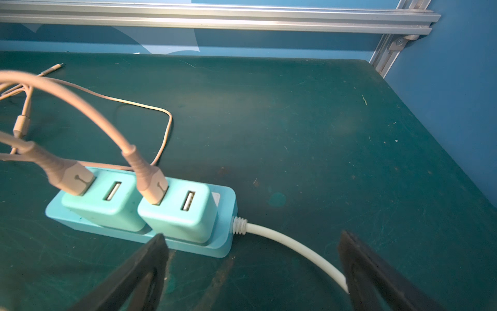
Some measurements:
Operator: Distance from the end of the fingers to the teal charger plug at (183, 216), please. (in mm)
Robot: About 45 mm straight-line.
